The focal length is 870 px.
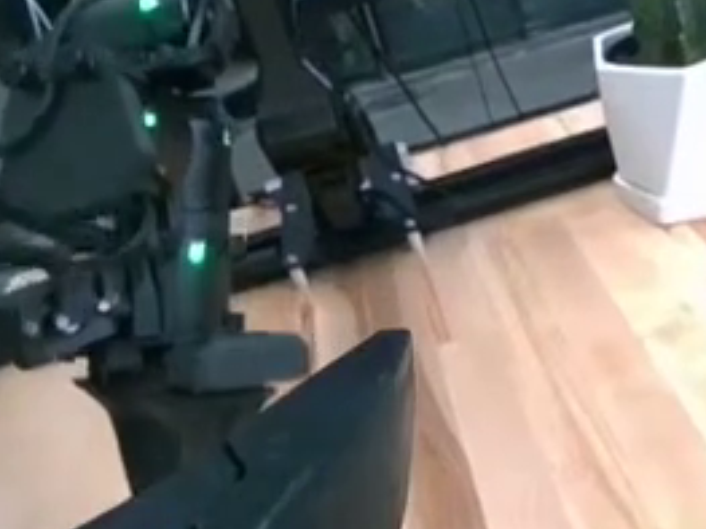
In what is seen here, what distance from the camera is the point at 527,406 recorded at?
55.3 cm

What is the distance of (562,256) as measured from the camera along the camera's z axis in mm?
688

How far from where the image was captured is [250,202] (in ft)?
2.987

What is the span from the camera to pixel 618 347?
570 mm

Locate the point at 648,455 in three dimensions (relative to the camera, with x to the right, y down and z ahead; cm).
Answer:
(17.1, 11.0, 48.5)

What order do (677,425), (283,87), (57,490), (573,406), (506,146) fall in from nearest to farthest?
(677,425), (573,406), (57,490), (283,87), (506,146)

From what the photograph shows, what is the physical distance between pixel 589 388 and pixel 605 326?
6.4 cm

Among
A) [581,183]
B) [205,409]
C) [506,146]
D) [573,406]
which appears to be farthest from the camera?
[506,146]

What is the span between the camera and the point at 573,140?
82.2 cm

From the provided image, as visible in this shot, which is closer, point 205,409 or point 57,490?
point 205,409

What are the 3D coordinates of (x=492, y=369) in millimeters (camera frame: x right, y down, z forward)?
(99, 72, 599)

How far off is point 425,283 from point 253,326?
0.146 meters

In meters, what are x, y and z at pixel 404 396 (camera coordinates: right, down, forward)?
(0.006, 0.014, 0.097)

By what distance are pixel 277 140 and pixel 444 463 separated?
313mm

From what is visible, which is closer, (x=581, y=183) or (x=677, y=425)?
(x=677, y=425)

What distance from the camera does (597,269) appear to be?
0.657 meters

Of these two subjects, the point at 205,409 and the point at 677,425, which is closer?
the point at 205,409

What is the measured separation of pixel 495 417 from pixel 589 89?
2.784 metres

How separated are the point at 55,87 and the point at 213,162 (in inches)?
3.18

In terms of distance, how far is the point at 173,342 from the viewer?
1.368ft

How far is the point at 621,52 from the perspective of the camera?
677mm

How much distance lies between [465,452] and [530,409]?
0.165 feet

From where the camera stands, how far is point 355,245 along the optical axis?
793 millimetres
